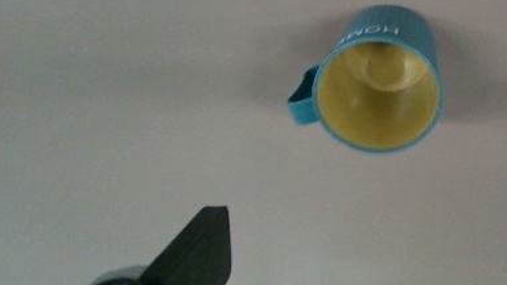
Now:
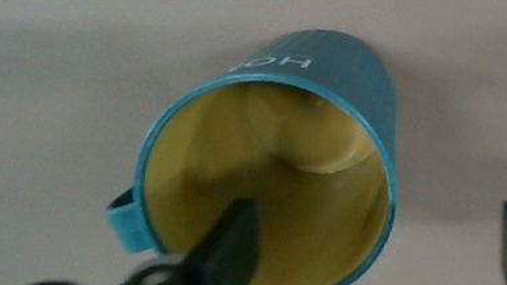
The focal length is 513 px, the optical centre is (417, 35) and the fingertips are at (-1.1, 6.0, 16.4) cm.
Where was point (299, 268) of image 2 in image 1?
[386, 135]
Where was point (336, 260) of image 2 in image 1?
[407, 133]
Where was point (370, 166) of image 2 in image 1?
[419, 87]
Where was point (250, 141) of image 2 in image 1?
[350, 75]
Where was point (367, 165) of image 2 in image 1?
[419, 85]
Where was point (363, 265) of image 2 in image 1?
[422, 135]
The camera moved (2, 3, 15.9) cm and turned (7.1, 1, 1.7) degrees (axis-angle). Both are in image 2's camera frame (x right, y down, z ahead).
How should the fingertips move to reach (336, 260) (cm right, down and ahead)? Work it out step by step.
Match in image 1: (407, 133)
Lens distortion: small
With the camera's turn undone = (407, 133) rotated by (-7.1, -1, -1.7) degrees = (402, 201)
Shift in x = 402 - 336 = 66 px
Pixels from centre = 402 - 417 = -15 px
Depth = (focal length · move right - pixels from centre · move ahead) / shift = (513 · 2 - (-15) · 15.9) / 66 = (1026 - (-238.5)) / 66 = 1264.5 / 66 = 19.2 cm
Right of the camera = (x - centre x) · depth / focal length = (336 - 417) · 19.2 / 513 = -3.0 cm
Down from the camera = (y - centre y) · depth / focal length = (260 - 35) · 19.2 / 513 = 8.4 cm
Offset = (right, down, depth) - fingertips = (-3.0, 8.4, 19.2) - (-1.1, 6.0, 16.4) = (-1.9, 2.4, 2.8) cm
Between the fingers? no
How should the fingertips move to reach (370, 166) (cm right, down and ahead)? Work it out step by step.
Match in image 1: (419, 87)
Lens distortion: small
With the camera's turn undone = (419, 87) rotated by (-7.1, -1, -1.7) degrees = (413, 152)
Shift in x = 413 - 370 = 43 px
Pixels from centre = 413 - 417 = -4 px
Depth = (focal length · move right - pixels from centre · move ahead) / shift = (513 · 2 - (-4) · 15.9) / 43 = (1026 - (-63.6)) / 43 = 1089.6 / 43 = 25.3 cm
Right of the camera = (x - centre x) · depth / focal length = (370 - 417) · 25.3 / 513 = -2.3 cm
Down from the camera = (y - centre y) · depth / focal length = (166 - 35) · 25.3 / 513 = 6.5 cm
Offset = (right, down, depth) - fingertips = (-2.3, 6.5, 25.3) - (-1.1, 6.0, 16.4) = (-1.2, 0.5, 8.9) cm
Between the fingers? no
